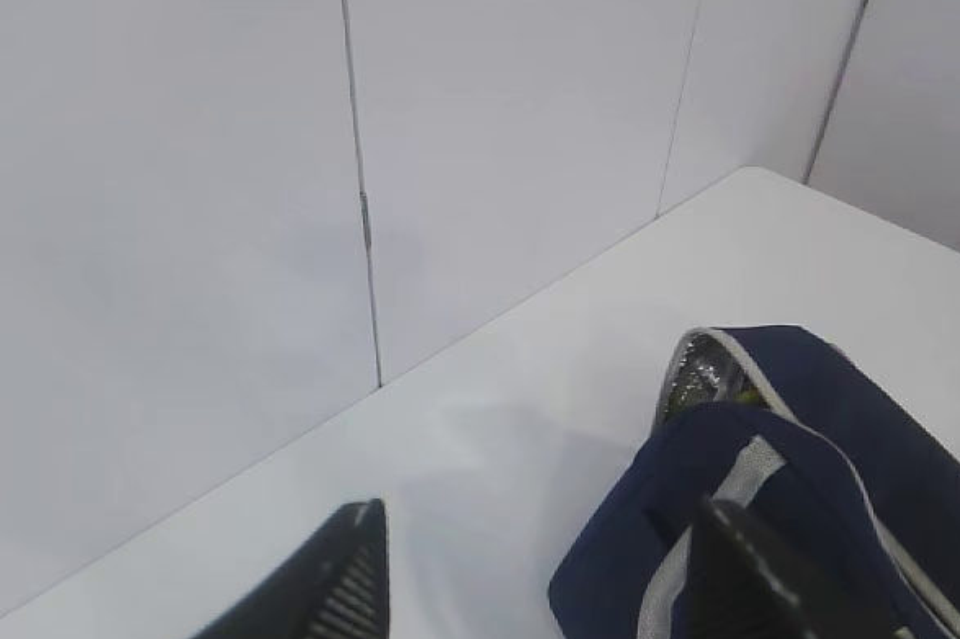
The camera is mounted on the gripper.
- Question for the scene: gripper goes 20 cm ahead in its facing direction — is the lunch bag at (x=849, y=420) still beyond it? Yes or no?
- Yes.
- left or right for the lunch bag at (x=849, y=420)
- Right.
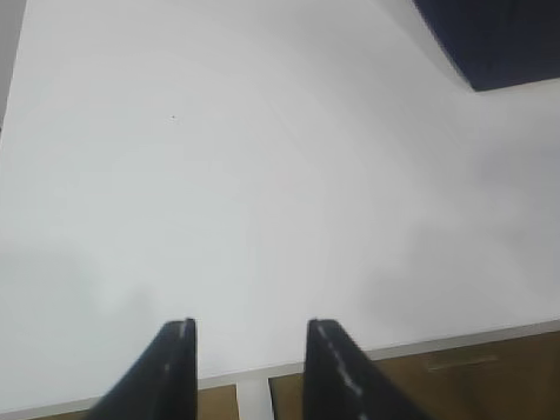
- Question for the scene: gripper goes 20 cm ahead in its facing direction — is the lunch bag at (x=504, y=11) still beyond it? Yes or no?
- Yes.
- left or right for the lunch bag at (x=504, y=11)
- Right.
